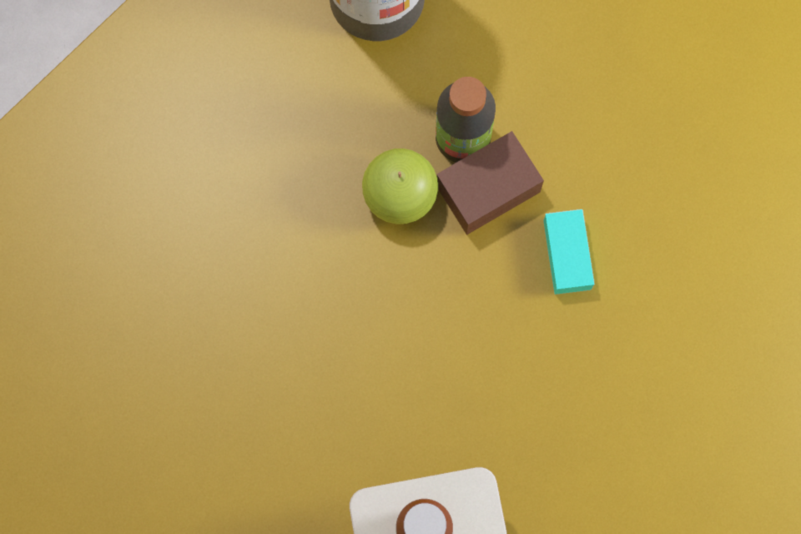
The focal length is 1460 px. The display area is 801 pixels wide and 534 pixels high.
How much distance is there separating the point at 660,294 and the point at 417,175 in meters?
0.239

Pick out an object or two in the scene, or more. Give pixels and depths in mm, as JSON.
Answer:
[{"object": "bottle", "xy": [464, 118], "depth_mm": 1220}]

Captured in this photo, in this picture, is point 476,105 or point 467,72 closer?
point 476,105

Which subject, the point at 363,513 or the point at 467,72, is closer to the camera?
the point at 363,513

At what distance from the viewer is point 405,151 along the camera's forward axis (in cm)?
126.2

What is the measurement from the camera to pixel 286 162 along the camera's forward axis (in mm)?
1313

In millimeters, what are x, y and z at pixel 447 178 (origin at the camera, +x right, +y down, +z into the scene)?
(41, -77, 1269)

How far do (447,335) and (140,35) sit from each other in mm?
395

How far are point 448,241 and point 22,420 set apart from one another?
0.401m

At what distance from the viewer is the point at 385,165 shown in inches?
49.25

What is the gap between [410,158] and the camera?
1254mm

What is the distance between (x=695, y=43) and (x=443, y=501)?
486 millimetres

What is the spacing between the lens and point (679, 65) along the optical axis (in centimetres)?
133.1

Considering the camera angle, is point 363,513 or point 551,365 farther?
point 551,365

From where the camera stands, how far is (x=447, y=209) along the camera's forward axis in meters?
1.302

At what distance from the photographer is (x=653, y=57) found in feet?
4.375

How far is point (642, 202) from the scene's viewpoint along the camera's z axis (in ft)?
4.273

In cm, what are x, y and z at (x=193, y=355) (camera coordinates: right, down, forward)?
(-18.0, 7.7, 127.3)
